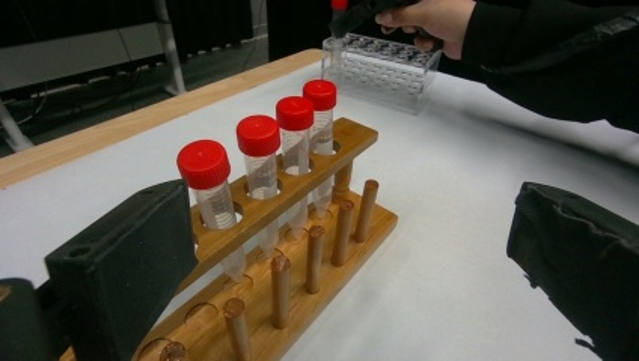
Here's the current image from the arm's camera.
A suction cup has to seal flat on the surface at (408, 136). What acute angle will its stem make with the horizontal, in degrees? 90 degrees
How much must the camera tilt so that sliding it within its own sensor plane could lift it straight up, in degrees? 39 degrees
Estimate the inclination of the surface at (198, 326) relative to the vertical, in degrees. 88 degrees
